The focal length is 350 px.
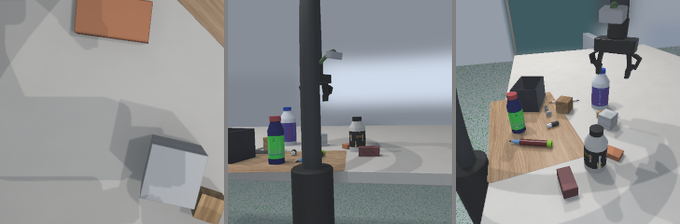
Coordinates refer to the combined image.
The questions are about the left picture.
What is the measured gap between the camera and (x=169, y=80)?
29.6 cm

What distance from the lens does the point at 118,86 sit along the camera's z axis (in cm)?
30.2

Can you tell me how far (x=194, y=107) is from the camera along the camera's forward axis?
0.296 m

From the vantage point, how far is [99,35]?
286 millimetres

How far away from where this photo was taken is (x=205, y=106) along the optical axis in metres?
0.295
